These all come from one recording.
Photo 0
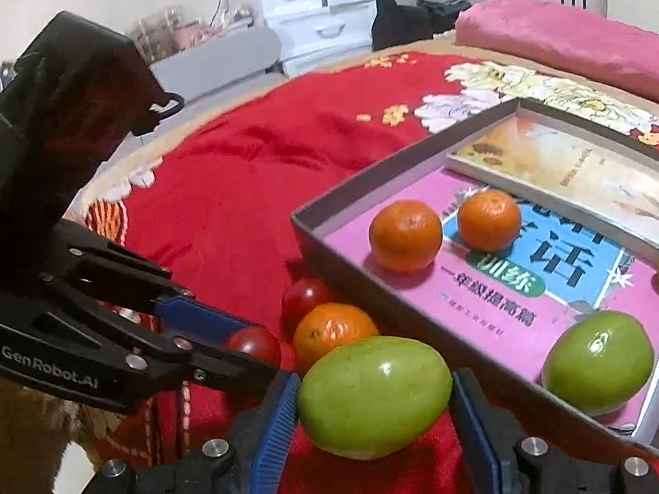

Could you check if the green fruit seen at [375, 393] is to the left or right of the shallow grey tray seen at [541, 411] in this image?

left

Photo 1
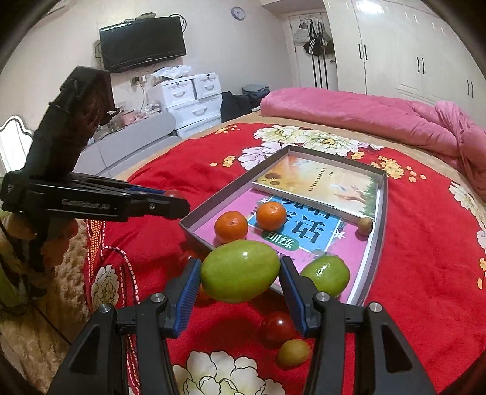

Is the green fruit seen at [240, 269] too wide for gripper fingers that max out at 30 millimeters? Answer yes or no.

Yes

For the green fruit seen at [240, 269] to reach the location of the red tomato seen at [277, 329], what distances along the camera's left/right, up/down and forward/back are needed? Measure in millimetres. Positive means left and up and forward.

[-31, -67, 34]

